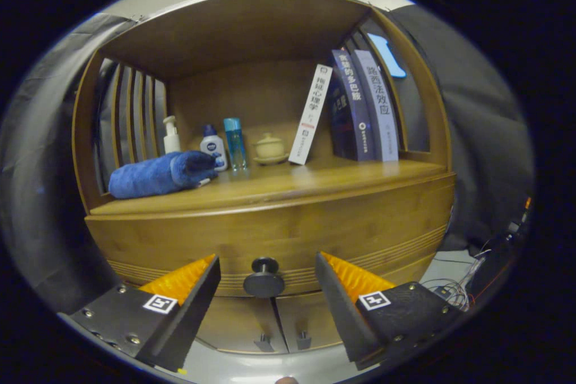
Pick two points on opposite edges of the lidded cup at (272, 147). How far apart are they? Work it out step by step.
Actual size ≈ 6.7 cm
Opposite edges: (256, 153), (284, 144)
Size in pixels = √((284 - 256)² + (153 - 144)²) = 29 px
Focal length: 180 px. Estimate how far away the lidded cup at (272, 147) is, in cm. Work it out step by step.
Depth = focal length · actual size / size in pixels = 180 · 6.7 / 29 = 41.6 cm
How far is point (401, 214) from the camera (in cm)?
17.1
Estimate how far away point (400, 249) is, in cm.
18.0
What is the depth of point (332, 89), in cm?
33.8
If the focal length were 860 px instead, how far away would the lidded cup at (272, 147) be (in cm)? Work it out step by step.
Depth = focal length · actual size / size in pixels = 860 · 6.7 / 29 = 198.7 cm
